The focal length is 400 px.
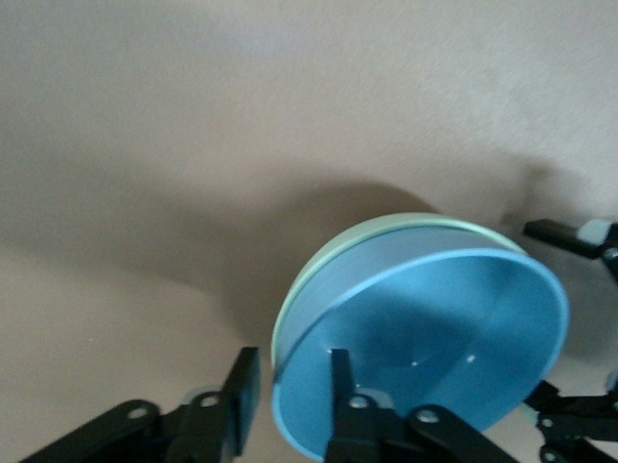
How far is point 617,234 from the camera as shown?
0.584 feet

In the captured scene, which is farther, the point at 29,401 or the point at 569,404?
the point at 29,401

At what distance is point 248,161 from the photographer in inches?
8.12

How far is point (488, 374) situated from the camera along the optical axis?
0.687 ft

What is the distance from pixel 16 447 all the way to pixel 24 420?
1.06 inches

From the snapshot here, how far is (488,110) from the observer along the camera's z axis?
7.84 inches

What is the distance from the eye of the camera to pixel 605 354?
0.26 metres

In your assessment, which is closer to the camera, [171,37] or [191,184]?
[171,37]

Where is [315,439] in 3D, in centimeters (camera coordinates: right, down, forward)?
(0.3, 10.0, 18.8)

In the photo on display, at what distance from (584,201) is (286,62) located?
182 millimetres

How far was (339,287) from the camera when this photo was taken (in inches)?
5.61

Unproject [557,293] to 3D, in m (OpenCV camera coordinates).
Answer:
(0.101, 0.025, 0.158)

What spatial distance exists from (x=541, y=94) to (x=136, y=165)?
0.21 m

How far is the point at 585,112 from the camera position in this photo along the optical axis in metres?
0.20

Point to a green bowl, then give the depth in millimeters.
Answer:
[383, 225], 167 millimeters

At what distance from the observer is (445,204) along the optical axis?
8.59 inches

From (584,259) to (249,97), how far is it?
0.22 metres

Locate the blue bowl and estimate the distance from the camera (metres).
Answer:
(428,344), 0.234 metres

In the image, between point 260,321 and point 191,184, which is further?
point 260,321
